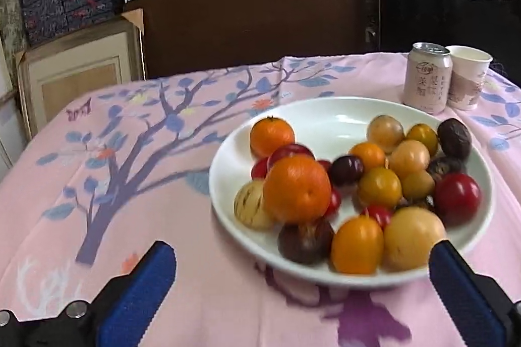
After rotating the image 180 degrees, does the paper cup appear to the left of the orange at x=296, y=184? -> yes
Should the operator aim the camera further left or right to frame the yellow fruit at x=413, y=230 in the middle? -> right
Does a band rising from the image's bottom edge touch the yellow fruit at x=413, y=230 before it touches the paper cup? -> yes
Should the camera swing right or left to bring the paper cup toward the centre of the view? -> right
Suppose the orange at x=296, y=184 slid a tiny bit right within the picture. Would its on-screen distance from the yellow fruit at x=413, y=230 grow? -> no
